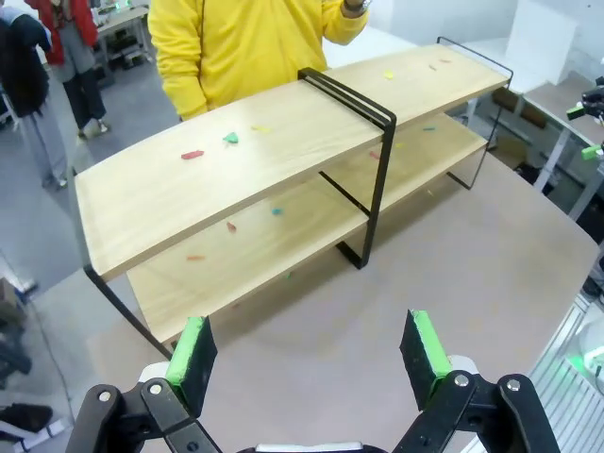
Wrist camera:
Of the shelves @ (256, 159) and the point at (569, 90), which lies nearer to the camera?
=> the shelves @ (256, 159)
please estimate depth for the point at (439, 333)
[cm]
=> 61 cm
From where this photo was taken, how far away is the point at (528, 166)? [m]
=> 1.94 m
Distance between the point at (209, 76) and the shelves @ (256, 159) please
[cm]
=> 38 cm
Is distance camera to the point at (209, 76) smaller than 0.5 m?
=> no
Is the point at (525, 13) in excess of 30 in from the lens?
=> yes
